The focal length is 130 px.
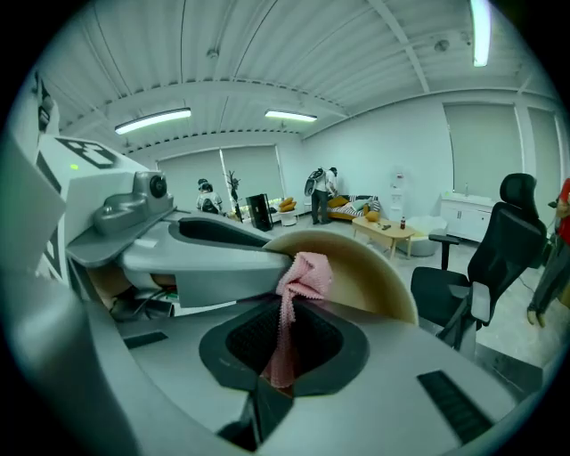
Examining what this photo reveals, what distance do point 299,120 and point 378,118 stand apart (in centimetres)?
199.6

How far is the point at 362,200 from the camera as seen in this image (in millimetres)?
2909

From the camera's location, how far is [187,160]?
2.723 m

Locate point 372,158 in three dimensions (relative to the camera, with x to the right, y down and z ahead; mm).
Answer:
(1983, -1657, 2627)

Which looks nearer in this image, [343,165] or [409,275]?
[409,275]

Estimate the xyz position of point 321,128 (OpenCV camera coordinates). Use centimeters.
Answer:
(97.5, -287.9, 327.6)

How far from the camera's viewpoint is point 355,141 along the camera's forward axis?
2.800 metres

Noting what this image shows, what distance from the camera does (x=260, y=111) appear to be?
2.347 meters

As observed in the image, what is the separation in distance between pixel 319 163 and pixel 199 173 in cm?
348.8

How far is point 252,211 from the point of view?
138.89 inches

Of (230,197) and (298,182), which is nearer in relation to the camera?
(230,197)

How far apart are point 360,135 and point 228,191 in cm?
372.1

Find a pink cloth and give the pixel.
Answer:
(300, 275)

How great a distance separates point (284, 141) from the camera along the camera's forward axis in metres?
3.846

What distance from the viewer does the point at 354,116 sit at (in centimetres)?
255.8

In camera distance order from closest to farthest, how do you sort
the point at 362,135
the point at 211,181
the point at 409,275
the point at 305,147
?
the point at 409,275, the point at 362,135, the point at 211,181, the point at 305,147

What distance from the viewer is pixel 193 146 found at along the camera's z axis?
2.643 meters

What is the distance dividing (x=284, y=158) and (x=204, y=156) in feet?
7.745
